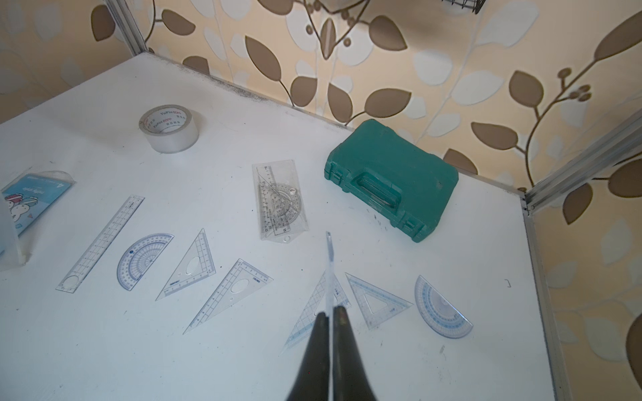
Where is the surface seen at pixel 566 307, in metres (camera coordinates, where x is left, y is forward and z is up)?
(-0.441, 0.412, -0.191)

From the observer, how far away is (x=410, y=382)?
31.9cm

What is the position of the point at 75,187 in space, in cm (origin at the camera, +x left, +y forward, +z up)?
(47.7, 42.6, 1.5)

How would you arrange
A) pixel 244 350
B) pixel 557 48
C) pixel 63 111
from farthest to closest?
pixel 63 111 > pixel 557 48 > pixel 244 350

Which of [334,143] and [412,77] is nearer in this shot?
[412,77]

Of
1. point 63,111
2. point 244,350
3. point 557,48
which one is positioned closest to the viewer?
point 244,350

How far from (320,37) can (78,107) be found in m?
0.609

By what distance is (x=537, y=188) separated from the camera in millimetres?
548

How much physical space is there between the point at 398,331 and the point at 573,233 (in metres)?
0.408

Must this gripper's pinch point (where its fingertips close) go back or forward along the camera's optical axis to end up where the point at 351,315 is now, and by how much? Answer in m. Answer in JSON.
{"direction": "forward", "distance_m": 0.263}

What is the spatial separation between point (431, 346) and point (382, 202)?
233mm

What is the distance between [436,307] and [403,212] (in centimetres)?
15.9

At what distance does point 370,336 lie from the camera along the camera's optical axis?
0.346 m

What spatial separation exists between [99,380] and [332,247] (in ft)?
1.155

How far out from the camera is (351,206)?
1.550 ft

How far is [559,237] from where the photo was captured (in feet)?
1.538

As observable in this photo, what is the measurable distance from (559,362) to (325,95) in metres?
0.677

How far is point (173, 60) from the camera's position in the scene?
2.279 ft

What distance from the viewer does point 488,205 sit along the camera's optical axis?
52.0cm

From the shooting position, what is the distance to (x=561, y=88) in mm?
422

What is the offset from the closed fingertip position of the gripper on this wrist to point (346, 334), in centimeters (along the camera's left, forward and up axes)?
(-0.7, -1.6, 0.5)

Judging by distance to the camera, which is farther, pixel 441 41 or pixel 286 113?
pixel 286 113

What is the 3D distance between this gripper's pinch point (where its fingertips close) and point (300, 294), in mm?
292

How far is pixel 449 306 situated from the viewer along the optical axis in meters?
0.383

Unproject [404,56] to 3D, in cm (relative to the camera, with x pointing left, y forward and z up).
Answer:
(-16.5, 47.3, 27.5)

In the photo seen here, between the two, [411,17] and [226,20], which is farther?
[226,20]

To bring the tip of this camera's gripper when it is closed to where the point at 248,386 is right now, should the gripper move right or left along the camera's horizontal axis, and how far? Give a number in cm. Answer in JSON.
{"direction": "left", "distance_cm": 10.4}
